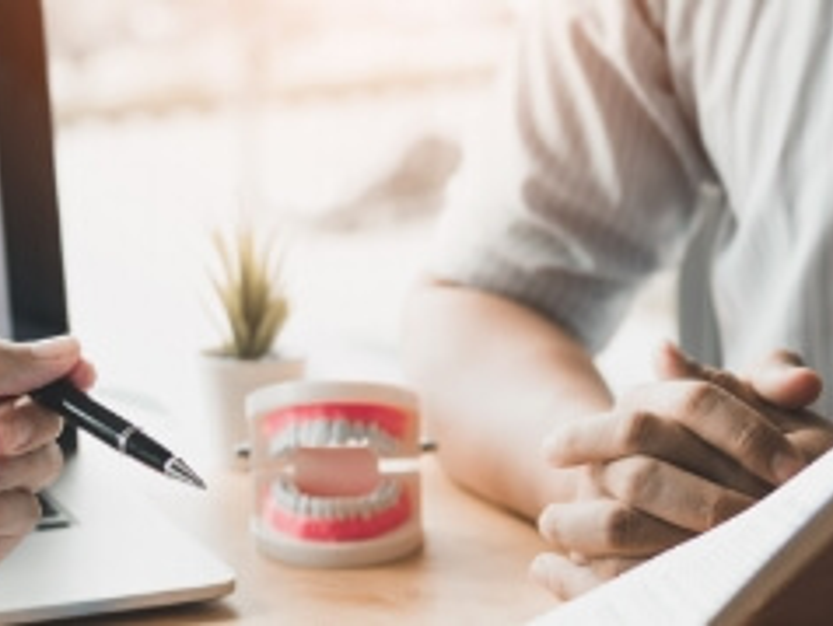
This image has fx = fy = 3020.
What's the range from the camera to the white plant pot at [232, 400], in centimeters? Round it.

About 137 cm.

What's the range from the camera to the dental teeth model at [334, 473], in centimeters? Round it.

About 124 cm.

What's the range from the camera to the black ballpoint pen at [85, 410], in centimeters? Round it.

About 111 cm.

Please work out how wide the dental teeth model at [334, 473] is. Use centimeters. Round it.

Looks like 7 cm.

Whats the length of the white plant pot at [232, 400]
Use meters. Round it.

Around 0.06 m, longest side.

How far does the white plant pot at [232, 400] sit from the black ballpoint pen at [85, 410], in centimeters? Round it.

roughly 26 cm

